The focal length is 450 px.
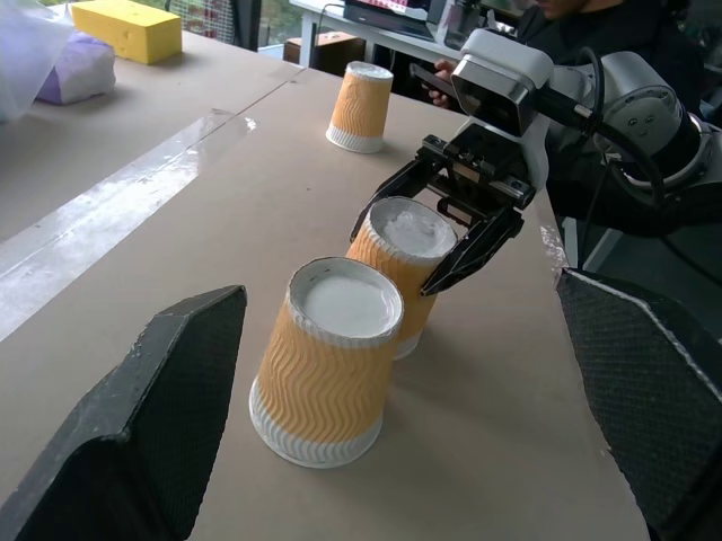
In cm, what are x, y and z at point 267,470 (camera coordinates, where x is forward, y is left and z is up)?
(21.1, 4.4, -9.4)

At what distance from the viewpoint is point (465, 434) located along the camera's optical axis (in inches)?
9.83

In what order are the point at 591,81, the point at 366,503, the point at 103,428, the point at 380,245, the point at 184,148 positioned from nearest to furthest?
the point at 103,428 → the point at 366,503 → the point at 380,245 → the point at 591,81 → the point at 184,148

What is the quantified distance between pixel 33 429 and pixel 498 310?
0.29 metres

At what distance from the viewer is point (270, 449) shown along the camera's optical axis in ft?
0.72

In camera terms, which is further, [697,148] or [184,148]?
[184,148]

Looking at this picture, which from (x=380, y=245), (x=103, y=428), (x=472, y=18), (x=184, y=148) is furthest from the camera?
(x=472, y=18)

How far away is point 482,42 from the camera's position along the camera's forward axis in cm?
22.9

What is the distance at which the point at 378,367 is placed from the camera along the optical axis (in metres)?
0.19

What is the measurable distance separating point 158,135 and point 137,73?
0.18 m

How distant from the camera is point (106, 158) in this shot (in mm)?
397

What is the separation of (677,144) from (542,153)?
0.422 ft

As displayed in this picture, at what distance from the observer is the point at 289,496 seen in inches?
8.03

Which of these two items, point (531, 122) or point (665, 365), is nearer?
point (665, 365)

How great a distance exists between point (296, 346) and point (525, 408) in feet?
0.54

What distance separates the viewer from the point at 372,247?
0.24m

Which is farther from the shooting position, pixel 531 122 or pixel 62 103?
pixel 62 103

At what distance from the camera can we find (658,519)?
0.213ft

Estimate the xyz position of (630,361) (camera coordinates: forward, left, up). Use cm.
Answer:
(7.2, -4.4, -1.4)

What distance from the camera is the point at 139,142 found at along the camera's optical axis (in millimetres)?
430

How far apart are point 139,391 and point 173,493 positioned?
17 millimetres

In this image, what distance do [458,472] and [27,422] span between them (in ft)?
0.68

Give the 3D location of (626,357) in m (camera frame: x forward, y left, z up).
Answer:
(0.073, -0.044, -0.014)
